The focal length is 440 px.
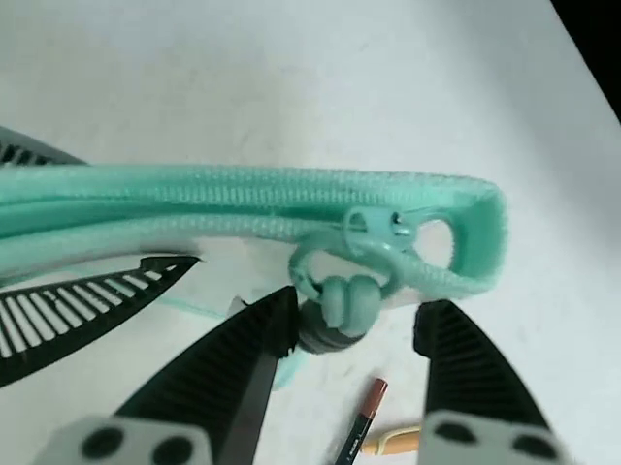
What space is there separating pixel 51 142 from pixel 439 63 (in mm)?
275

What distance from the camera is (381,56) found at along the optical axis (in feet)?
1.078

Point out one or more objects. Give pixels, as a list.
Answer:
- pull knot (340,308)

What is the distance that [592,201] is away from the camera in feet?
1.189

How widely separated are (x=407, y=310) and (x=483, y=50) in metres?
0.215

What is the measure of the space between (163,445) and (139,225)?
60 millimetres

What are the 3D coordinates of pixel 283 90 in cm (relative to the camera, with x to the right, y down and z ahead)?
(-2.6, -10.0, 30.7)

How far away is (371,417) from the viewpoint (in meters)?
0.287

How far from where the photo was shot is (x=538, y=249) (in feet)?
1.131

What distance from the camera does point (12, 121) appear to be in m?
0.261

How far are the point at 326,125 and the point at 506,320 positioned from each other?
0.197 meters

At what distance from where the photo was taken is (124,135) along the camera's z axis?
0.277 metres

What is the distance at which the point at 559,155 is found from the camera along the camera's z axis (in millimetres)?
359

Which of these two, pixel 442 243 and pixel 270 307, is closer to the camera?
pixel 270 307

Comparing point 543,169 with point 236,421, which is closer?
point 236,421

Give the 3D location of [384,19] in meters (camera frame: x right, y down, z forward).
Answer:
(0.048, -0.161, 0.332)

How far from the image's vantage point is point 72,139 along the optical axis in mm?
268

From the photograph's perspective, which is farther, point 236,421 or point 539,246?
point 539,246
